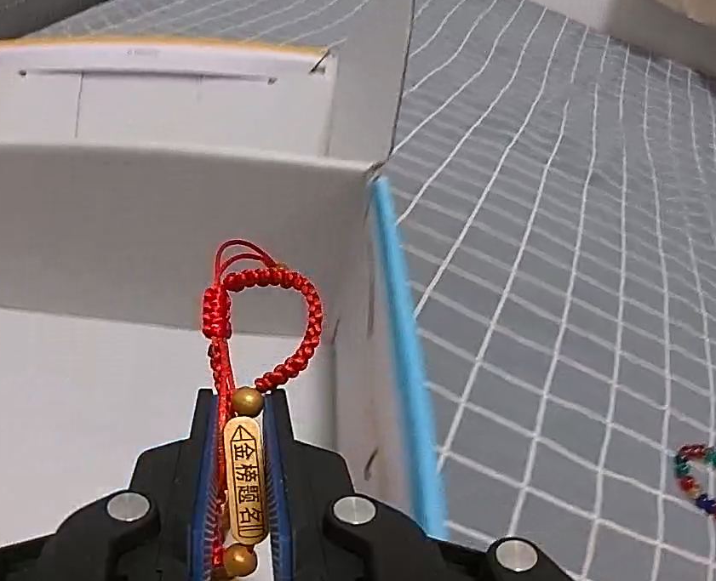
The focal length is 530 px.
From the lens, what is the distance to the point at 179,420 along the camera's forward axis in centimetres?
25.2

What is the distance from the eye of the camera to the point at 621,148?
0.662 metres

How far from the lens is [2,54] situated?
0.370 m

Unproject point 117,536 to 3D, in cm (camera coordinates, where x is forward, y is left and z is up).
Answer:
(6.2, 3.2, -3.5)

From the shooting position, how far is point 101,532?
62 millimetres

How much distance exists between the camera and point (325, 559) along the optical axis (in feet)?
0.226

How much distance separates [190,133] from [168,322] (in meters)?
0.205

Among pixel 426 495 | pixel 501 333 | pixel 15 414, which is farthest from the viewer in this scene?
pixel 501 333

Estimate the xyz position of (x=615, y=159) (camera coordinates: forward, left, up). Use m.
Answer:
(0.632, -0.355, 0.168)

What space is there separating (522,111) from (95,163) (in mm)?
605

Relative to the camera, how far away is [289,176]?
0.225m

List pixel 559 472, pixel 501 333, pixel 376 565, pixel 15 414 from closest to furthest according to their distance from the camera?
pixel 376 565
pixel 15 414
pixel 559 472
pixel 501 333

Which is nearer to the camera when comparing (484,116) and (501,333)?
(501,333)

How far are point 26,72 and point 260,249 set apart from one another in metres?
0.331

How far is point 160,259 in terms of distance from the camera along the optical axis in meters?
0.253

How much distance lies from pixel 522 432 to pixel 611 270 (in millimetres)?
226

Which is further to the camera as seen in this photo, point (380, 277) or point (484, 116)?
point (484, 116)

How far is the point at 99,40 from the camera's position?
39.2 cm

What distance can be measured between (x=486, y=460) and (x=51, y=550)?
252 mm

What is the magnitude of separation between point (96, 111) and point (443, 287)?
1.072 ft

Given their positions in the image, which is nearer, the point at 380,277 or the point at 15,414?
the point at 380,277

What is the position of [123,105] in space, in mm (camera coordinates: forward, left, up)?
(404, 199, 164)

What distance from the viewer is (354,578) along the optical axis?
0.066 meters
